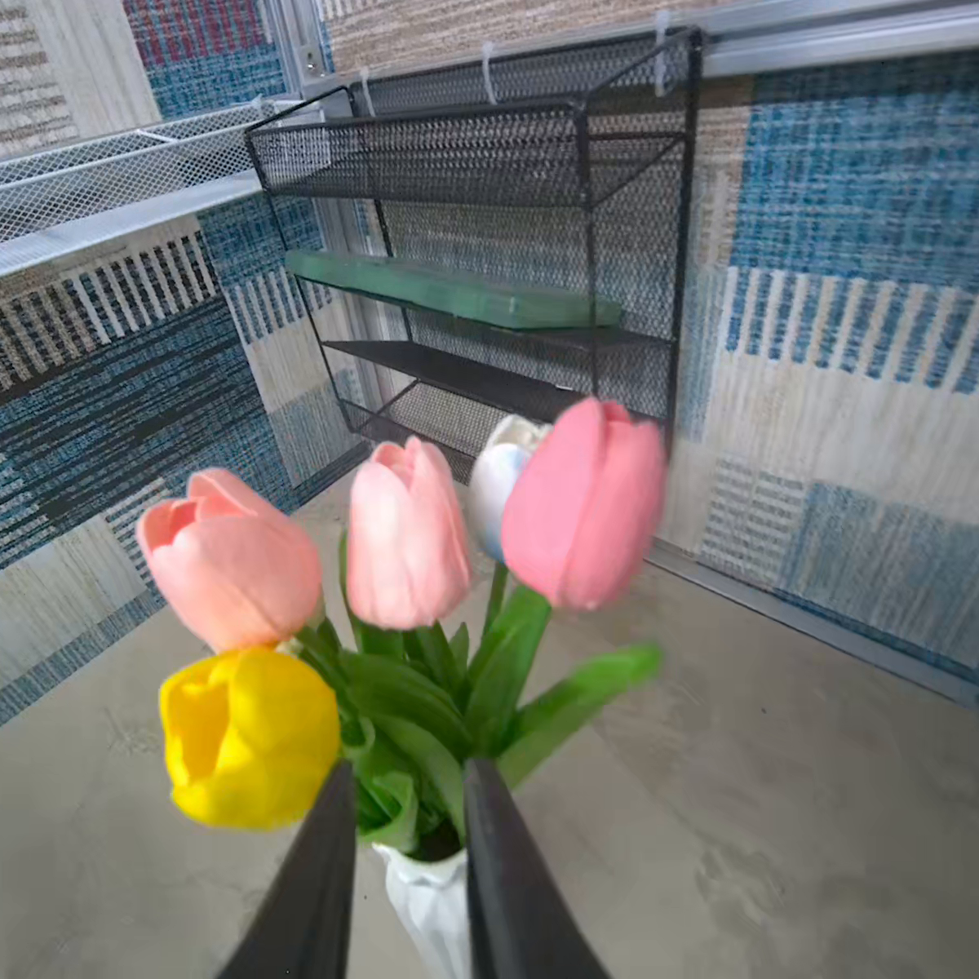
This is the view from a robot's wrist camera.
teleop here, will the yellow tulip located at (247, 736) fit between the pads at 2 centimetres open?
No.

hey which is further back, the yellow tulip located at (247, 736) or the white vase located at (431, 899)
white vase

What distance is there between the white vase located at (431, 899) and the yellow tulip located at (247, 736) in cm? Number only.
16.7

